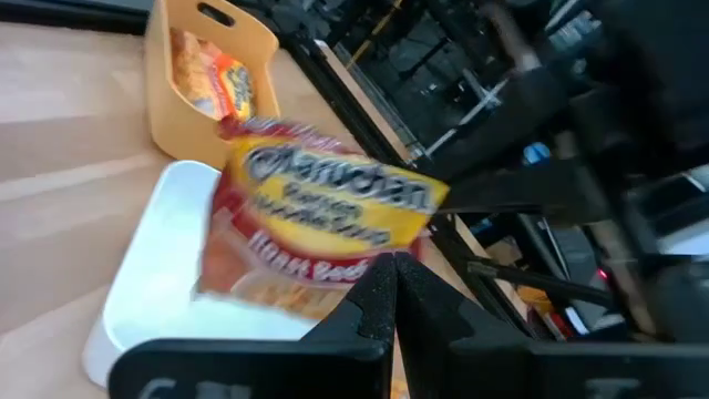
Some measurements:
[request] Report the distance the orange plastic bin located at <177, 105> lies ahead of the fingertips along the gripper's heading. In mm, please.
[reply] 198 mm
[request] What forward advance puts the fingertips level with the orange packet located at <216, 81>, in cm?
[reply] 30.4 cm
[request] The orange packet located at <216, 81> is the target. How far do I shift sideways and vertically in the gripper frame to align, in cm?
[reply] 16.2 cm to the left, 4.8 cm up
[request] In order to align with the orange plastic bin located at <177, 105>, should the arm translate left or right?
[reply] left
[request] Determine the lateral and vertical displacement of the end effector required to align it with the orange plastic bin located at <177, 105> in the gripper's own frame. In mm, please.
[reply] 155 mm to the left, 31 mm up
